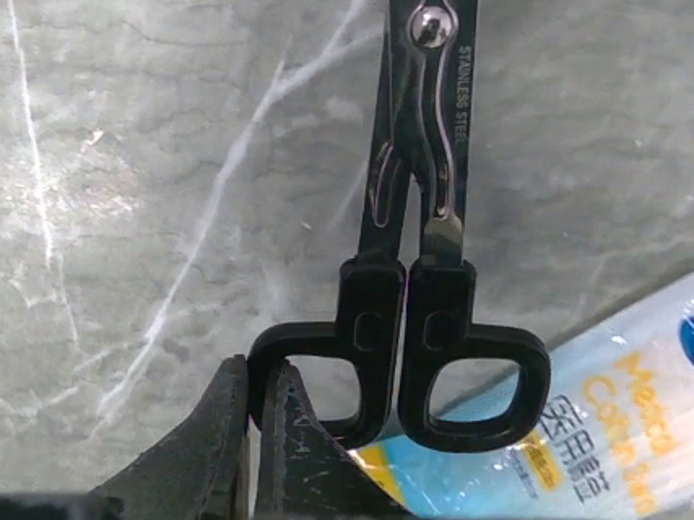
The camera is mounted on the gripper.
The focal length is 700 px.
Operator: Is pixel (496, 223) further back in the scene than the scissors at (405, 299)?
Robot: yes
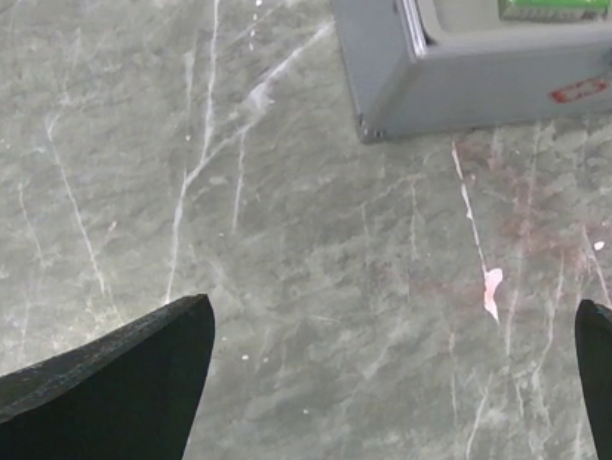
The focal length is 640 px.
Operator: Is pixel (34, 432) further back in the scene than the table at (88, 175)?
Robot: no
